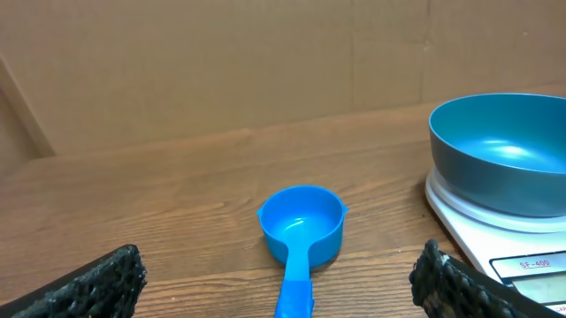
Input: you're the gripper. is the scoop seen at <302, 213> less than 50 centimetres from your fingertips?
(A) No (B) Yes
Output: B
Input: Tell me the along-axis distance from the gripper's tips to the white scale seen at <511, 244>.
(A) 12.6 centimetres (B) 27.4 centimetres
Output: A
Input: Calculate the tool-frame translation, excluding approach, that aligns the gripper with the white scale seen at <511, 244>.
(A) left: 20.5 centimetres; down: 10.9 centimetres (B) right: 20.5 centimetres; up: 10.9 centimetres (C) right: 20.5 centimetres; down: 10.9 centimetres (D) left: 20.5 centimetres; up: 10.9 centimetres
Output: C
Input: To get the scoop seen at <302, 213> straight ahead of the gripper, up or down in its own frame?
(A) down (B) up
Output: A
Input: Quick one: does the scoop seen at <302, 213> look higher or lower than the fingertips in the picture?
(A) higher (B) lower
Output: A
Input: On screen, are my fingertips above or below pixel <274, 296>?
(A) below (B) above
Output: B
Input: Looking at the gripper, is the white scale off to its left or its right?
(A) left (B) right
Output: B
